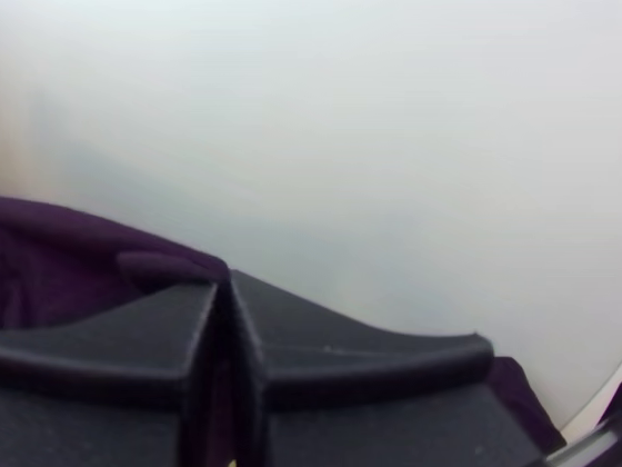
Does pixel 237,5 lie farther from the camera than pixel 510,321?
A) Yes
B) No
B

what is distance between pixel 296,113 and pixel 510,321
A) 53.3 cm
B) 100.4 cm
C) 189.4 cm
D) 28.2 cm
A

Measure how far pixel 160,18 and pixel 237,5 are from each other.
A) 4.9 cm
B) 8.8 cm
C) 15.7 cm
C

